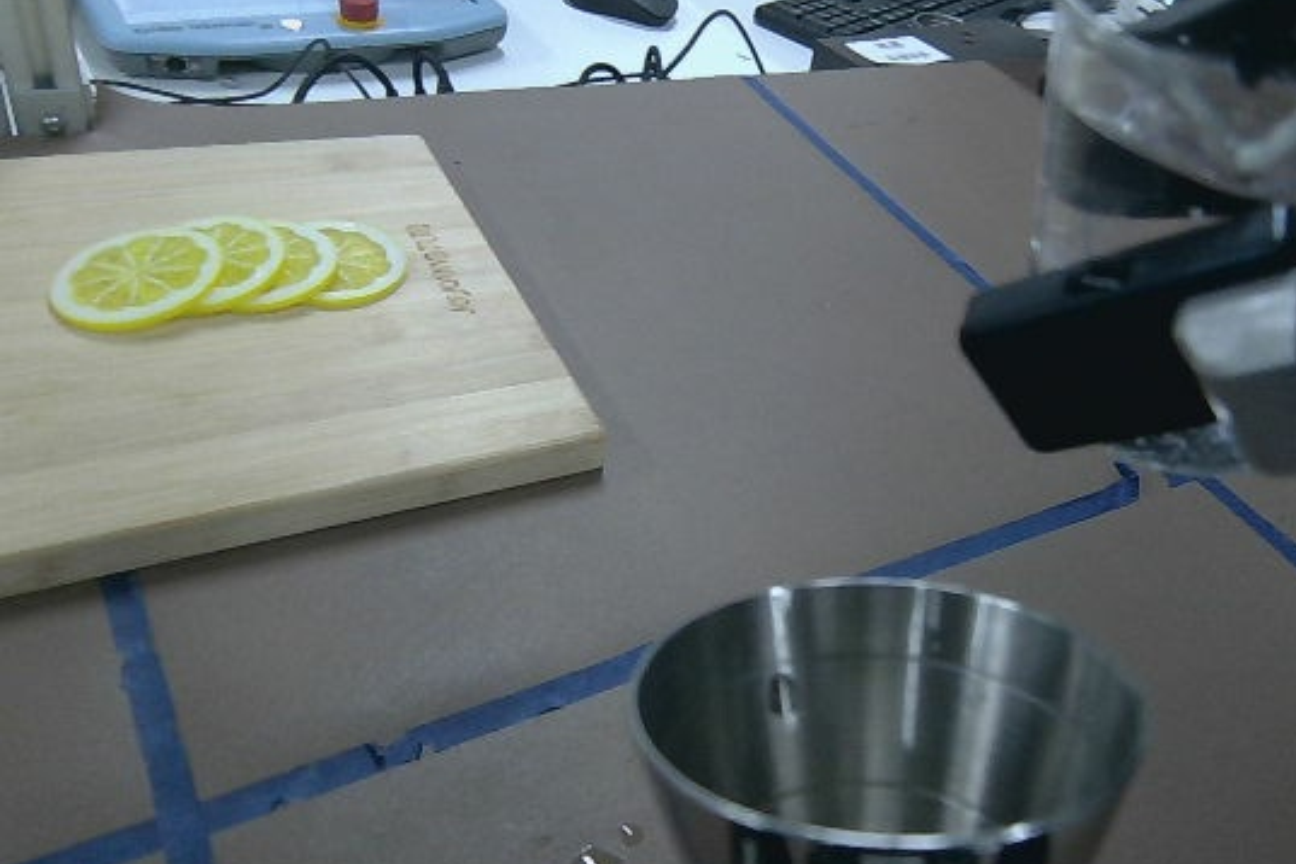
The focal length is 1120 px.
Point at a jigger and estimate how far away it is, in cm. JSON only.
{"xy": [894, 761], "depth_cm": 16.1}
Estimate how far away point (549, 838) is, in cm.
30.0
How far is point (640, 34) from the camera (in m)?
1.011
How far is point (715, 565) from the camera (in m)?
0.387
